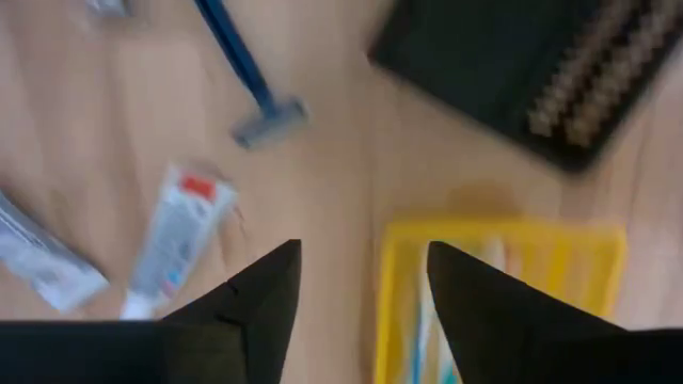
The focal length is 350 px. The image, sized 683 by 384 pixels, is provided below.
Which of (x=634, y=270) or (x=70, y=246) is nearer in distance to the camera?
(x=70, y=246)

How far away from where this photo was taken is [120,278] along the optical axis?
21.0 centimetres

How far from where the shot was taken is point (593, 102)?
16.1 cm

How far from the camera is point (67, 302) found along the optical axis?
20.2 centimetres

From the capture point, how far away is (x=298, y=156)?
0.196 m

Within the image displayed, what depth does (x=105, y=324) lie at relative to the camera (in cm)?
3.4

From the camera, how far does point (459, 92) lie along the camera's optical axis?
189mm

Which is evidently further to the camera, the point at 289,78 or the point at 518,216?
the point at 518,216

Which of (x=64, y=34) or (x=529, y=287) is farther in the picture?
(x=64, y=34)

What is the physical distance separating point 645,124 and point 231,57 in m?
0.238

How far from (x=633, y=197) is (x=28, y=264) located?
1.170 ft

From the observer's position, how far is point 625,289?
0.233 meters

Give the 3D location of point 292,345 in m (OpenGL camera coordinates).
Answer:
(-0.031, -0.100, -0.229)

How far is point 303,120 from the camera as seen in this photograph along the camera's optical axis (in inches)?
7.48

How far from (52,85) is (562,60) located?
0.270 m

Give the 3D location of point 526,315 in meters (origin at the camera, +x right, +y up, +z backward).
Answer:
(0.034, -0.022, -0.062)

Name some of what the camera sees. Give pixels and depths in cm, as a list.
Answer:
- tube [165,240]: 18.6 cm

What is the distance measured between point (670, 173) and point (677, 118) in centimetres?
3.3
